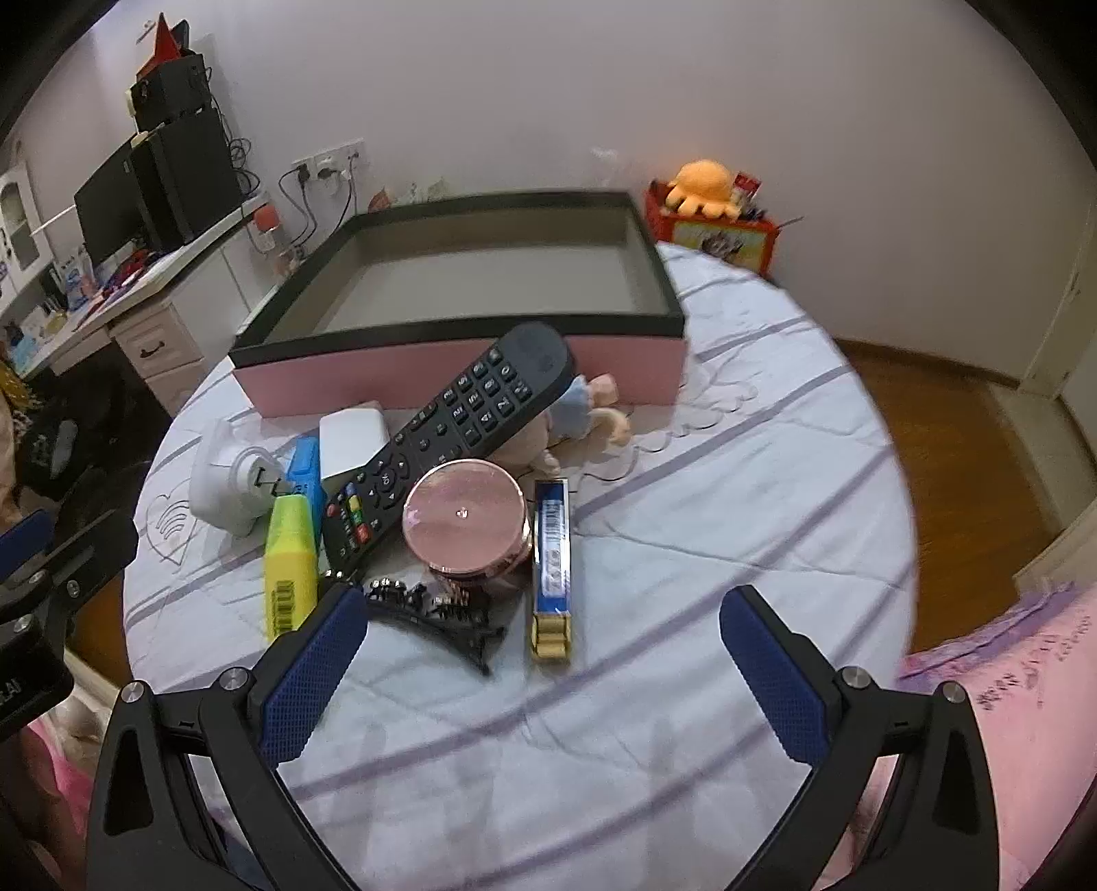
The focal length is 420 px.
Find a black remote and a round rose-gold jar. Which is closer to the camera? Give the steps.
Black remote: pixel (527, 369), depth: about 17.2 cm
Round rose-gold jar: pixel (466, 518), depth: about 14.6 cm
Comparison: 14.6 < 17.2
Closer: round rose-gold jar
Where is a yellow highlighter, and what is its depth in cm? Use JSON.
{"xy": [291, 545], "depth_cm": 16.5}
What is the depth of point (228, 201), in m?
0.78
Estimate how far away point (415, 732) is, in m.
0.14
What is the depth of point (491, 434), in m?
0.17
